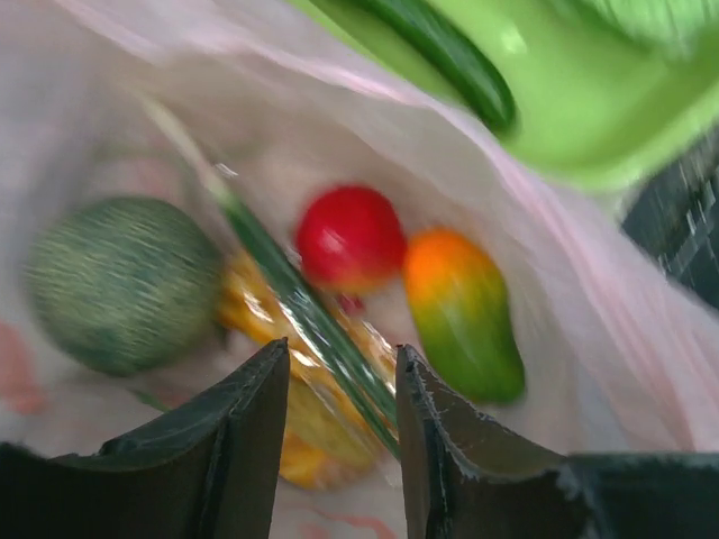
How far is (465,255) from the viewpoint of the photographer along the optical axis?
0.282m

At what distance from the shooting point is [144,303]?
279 millimetres

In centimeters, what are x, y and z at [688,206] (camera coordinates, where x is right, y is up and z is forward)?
(22.1, 4.3, 31.8)

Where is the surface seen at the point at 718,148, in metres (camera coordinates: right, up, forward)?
(0.238, 0.080, 0.313)

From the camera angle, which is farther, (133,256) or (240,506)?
(133,256)

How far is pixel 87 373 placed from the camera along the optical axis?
0.971ft

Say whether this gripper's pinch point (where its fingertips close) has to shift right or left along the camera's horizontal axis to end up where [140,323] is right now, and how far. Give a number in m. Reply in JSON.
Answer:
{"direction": "left", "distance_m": 0.121}

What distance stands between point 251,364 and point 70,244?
0.211 meters

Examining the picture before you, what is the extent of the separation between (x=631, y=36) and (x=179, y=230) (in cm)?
32.2

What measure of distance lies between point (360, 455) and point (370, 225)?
0.515 feet

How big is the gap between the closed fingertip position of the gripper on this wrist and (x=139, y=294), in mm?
178

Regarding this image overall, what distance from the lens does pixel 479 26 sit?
334 mm

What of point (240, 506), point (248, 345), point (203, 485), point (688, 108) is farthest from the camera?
point (248, 345)

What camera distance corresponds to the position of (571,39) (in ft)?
1.060

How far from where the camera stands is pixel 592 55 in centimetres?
32.1

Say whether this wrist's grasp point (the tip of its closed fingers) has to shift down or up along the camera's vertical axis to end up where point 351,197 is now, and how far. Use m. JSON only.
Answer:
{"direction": "up", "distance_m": 0.069}

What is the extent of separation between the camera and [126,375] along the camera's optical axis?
30.0 cm

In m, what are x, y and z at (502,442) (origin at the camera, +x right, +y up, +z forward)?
(0.023, -0.028, 0.076)

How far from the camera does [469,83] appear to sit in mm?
317

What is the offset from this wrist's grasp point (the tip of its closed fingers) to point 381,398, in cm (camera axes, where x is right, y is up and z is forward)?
(2.0, -6.1, 17.8)

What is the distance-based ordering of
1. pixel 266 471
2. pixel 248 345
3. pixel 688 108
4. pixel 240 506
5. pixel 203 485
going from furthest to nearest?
1. pixel 248 345
2. pixel 688 108
3. pixel 266 471
4. pixel 240 506
5. pixel 203 485

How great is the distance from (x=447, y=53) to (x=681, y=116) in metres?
0.143

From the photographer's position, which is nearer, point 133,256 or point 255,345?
point 133,256

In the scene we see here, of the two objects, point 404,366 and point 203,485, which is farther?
point 404,366

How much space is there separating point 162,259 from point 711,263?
1.156ft

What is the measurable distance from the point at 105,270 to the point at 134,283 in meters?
0.017

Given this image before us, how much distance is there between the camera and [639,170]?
251mm
